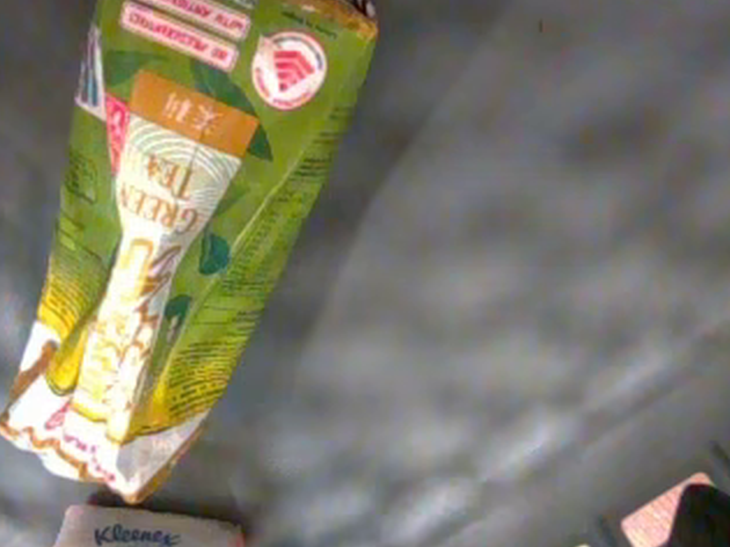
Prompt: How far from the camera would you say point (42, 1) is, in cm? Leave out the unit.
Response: 17.8

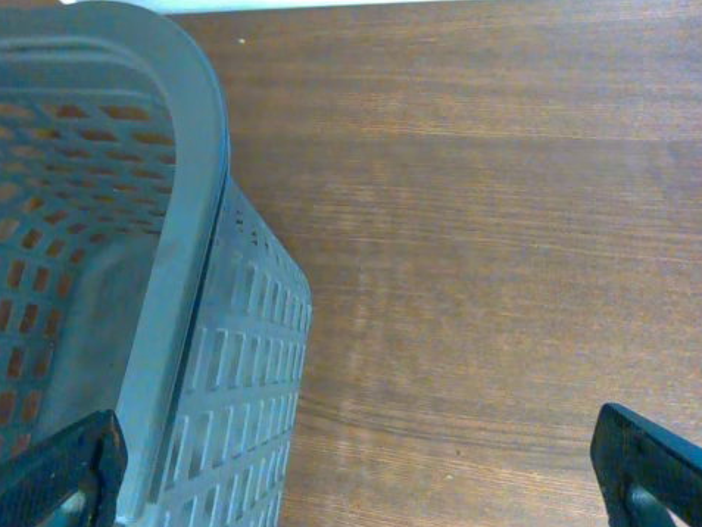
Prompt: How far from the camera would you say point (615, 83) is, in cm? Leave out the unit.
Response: 41.9

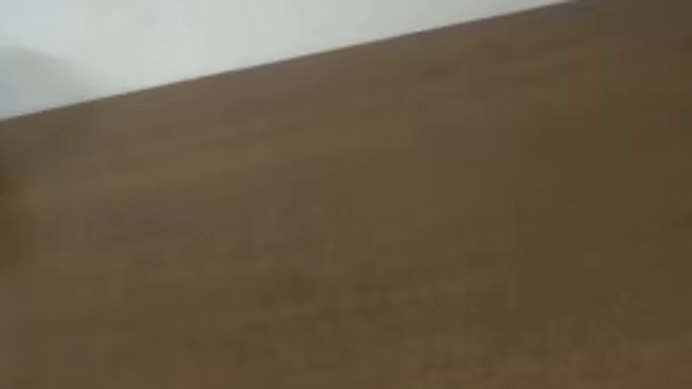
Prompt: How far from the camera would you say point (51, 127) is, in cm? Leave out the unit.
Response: 59.0

